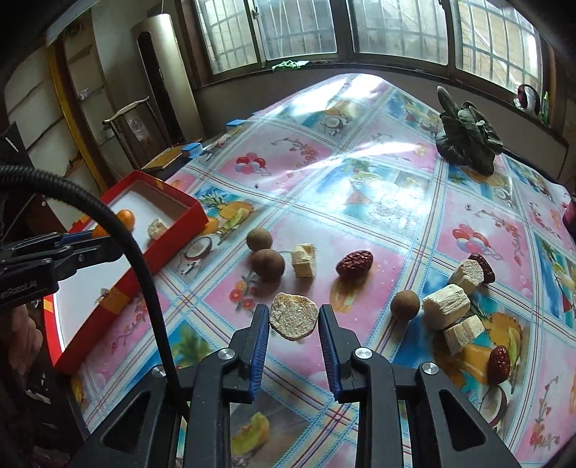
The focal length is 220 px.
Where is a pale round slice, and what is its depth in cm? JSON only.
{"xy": [293, 316], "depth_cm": 11.6}
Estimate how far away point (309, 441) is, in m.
0.098
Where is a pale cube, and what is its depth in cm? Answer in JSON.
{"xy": [304, 260], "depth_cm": 16.2}
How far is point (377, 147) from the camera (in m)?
0.300
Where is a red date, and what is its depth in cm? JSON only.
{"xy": [354, 263], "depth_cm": 15.8}
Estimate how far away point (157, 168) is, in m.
1.172
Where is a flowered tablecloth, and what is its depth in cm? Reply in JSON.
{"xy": [360, 173], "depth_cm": 26.0}
